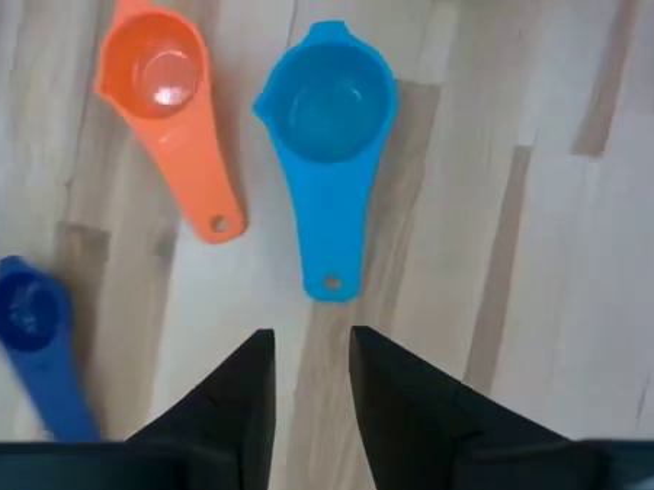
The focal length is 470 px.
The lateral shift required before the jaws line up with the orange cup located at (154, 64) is 8 centimetres to the left.
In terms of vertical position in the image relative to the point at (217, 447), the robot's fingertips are further up.
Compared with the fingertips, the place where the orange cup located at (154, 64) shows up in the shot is higher.
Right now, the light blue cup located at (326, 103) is 19 centimetres from the gripper tips.
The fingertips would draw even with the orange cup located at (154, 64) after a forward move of 20 centimetres.
